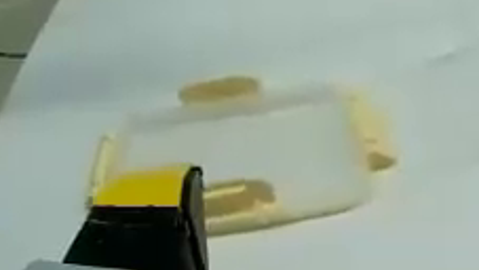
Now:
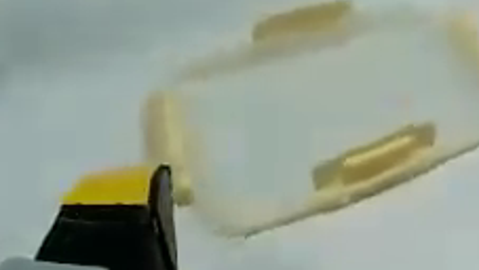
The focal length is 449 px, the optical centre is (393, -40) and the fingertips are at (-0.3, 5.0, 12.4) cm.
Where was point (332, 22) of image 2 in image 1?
[247, 94]
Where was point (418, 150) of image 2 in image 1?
[259, 204]
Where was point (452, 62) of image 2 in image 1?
[346, 136]
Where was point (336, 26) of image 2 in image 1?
[254, 98]
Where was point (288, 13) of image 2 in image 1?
[206, 83]
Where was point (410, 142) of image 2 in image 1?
[245, 194]
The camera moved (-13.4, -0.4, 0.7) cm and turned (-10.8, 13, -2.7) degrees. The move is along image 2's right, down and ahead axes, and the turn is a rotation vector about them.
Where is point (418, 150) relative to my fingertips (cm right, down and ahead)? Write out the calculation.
Same point in image 1: (259, 204)
Lens distortion: too large to triangulate
Depth by eye ≈ 19.5 cm
Right of the camera ≈ 1.2 cm
Down from the camera ≈ 8.8 cm
From the fingertips = (right, down, depth) - fingertips = (1.2, 8.8, 19.5) - (-0.3, 5.0, 12.4) = (1.5, 3.8, 7.1) cm
Would closing now pinch that exact spot? no
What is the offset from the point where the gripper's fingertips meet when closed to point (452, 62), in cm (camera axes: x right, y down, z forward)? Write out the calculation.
Same point in image 1: (346, 136)
Lens distortion: significant, but it mostly cancels in the depth
Corrected for the turn = (346, 136) rotated by (10.8, -13, 2.7) degrees = (238, 45)
Shift in x = 238 - 452 = -214 px
Pixels from centre = 238 - 393 = -155 px
Depth = (focal length · move right - pixels from centre · move ahead) / shift = (449 · (-13.4) - (-155) · 0.7) / (-214) = (-6016.6 - (-108.5)) / (-214) = -5908.1 / (-214) = 27.6 cm
Right of the camera = (x - centre x) · depth / focal length = (452 - 393) · 27.6 / 449 = 3.6 cm
Down from the camera = (y - centre y) · depth / focal length = (62 - (-40)) · 27.6 / 449 = 6.3 cm
From the fingertips = (right, down, depth) - fingertips = (3.6, 6.3, 27.6) - (-0.3, 5.0, 12.4) = (3.9, 1.3, 15.2) cm
Would closing now pinch that exact spot? no
